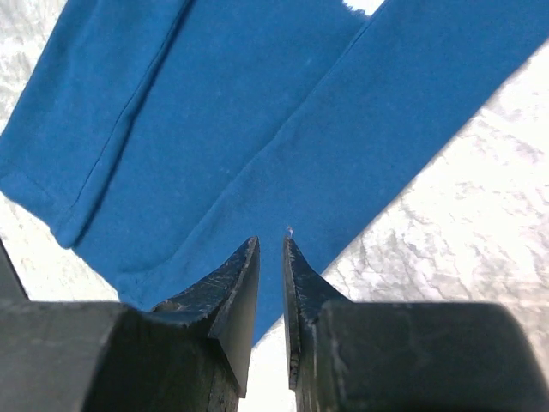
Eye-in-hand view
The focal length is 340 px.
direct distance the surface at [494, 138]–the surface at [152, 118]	21.7 cm
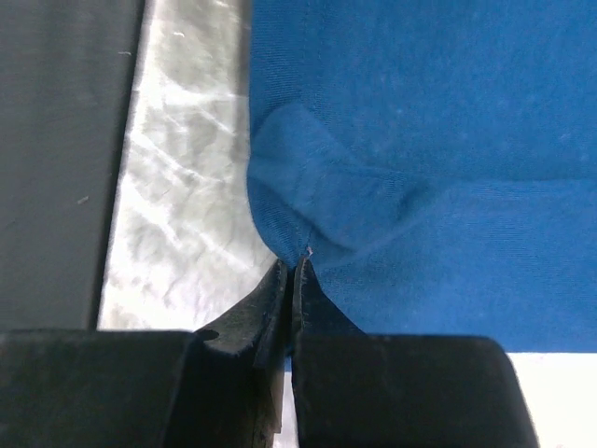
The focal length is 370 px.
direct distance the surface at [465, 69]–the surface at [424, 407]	13.8 cm
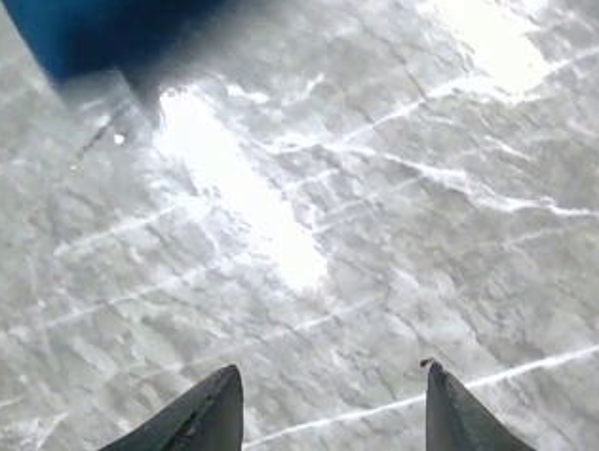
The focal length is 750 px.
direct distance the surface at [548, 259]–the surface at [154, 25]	18.4 cm
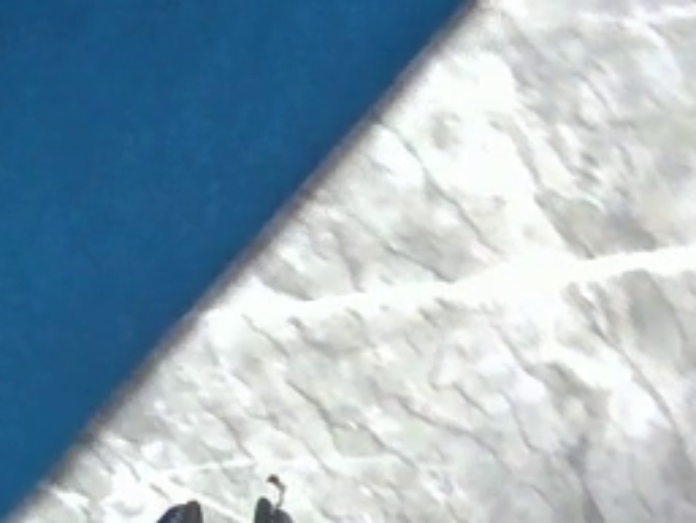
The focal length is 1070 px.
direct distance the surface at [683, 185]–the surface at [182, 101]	10.2 cm
